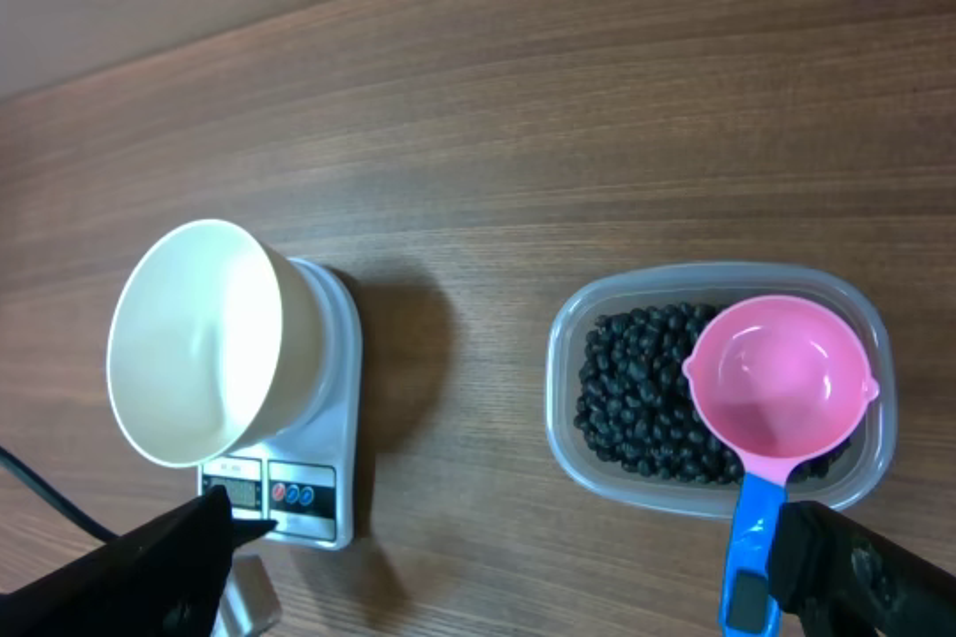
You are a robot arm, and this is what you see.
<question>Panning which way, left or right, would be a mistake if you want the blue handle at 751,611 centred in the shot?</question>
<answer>left</answer>
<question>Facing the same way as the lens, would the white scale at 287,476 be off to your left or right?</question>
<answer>left</answer>
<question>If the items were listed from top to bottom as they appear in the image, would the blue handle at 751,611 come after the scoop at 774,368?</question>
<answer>yes</answer>
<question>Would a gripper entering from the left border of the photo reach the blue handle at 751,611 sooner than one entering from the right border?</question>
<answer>no</answer>
